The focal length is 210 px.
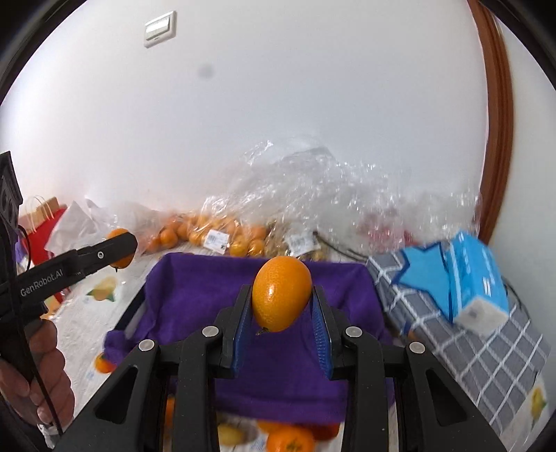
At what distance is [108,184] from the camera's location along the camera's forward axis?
0.468 metres

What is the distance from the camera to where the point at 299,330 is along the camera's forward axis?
0.246 meters

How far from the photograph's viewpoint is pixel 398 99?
0.316 metres

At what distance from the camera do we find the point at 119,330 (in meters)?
0.200

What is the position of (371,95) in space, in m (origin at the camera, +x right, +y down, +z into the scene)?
(0.173, -0.273, 0.323)

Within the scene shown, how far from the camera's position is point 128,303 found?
0.917ft

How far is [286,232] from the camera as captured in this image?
0.376m

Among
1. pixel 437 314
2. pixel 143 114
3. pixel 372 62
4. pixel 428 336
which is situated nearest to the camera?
pixel 428 336

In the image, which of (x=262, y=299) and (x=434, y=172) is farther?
(x=434, y=172)

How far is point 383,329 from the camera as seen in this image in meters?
0.202

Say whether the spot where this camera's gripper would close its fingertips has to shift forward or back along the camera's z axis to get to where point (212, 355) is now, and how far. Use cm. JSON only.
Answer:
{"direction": "back", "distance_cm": 6.4}

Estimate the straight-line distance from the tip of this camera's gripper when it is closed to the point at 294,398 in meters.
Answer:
0.135

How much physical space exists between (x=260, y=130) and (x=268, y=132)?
0.67 inches

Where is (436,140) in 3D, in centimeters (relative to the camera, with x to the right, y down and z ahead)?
(33.7, -20.9, 34.1)

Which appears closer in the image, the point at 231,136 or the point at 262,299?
the point at 262,299

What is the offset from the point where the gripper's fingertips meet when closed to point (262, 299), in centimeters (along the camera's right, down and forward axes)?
(-1.1, -0.5, -2.7)

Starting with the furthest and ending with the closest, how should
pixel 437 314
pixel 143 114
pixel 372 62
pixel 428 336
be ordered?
pixel 143 114 > pixel 372 62 > pixel 437 314 > pixel 428 336

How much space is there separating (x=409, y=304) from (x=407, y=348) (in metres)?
0.186

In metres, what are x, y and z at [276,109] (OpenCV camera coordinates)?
(-0.011, -0.244, 0.360)

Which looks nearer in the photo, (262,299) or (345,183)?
(262,299)

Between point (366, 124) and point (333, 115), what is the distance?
0.069 meters

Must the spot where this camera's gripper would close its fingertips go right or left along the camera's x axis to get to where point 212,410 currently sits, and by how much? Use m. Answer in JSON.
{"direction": "left", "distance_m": 0.021}

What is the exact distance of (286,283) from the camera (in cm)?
10.5

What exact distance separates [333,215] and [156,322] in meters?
0.343

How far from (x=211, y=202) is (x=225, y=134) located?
5.77 inches

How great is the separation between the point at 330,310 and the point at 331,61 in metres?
0.425

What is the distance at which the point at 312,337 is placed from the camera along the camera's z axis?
0.235m
